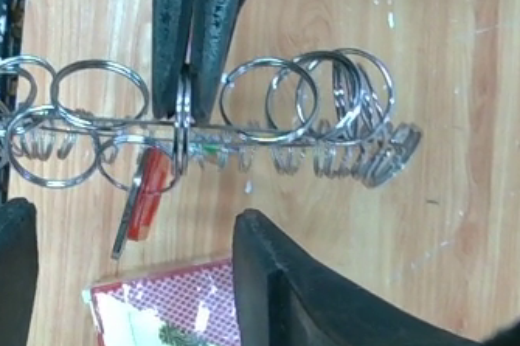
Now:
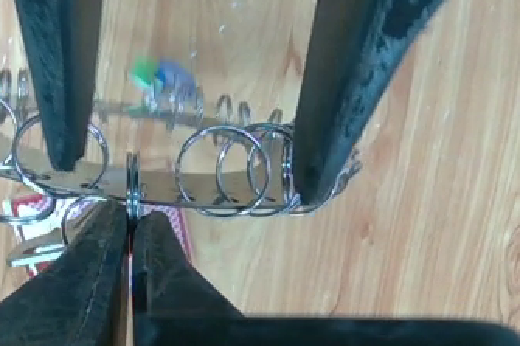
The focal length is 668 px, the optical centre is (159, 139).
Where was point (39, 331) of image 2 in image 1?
on the gripper
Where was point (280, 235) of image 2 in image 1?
hidden
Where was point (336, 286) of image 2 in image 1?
out of view
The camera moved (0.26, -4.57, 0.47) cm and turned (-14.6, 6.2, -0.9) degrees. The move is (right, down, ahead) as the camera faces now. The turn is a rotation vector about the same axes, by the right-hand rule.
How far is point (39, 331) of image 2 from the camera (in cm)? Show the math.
Match in image 1: it moves with the camera, so can't triangulate
Depth by eye ≈ 8.0 cm
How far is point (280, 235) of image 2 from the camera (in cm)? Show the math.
Match in image 1: hidden, so can't triangulate
Depth by eye ≈ 39.3 cm
